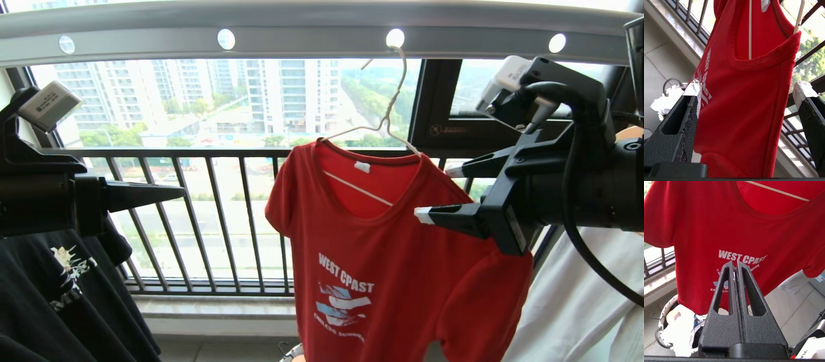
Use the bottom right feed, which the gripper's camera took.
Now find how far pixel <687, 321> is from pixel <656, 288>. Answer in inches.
Approximately 13.7 inches

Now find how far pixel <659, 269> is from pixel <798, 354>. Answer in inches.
Approximately 38.5 inches

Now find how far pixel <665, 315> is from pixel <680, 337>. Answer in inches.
Approximately 6.6 inches

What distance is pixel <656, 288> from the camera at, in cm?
Approximately 111.5 centimeters

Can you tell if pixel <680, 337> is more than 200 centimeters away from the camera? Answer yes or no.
No

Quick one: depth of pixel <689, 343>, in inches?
Approximately 36.8 inches

